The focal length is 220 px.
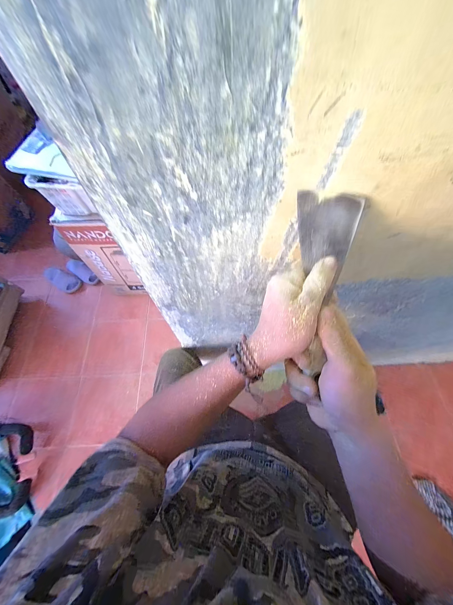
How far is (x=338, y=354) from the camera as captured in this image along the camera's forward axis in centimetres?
20.0

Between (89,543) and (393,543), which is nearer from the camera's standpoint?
(89,543)

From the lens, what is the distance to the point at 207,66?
5.24 inches

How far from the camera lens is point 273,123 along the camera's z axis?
161 mm

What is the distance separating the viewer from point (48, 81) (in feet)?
0.44

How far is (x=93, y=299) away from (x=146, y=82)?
4.676 ft

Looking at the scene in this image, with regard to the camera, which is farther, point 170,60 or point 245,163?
point 245,163

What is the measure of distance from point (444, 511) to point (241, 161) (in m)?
1.50

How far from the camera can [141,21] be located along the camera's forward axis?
0.382 ft

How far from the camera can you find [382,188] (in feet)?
0.70

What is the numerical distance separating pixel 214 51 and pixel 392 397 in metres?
1.43

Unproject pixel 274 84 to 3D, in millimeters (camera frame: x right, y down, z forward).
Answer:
(31, -139, 142)

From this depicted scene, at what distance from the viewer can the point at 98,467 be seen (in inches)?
9.52

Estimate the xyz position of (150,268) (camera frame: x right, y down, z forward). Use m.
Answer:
(-0.104, -0.046, 0.305)

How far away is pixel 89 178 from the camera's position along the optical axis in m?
0.19

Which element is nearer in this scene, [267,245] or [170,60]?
[170,60]

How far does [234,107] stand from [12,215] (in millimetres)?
2096

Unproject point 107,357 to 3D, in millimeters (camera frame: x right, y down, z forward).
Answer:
(-641, 297, 1195)

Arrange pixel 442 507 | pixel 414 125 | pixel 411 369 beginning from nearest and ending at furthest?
pixel 414 125 → pixel 442 507 → pixel 411 369

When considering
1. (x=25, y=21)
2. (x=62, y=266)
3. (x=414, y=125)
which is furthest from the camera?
(x=62, y=266)

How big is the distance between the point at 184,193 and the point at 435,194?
0.818 ft

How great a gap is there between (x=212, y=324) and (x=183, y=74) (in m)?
0.41

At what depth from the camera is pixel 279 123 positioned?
16.1cm
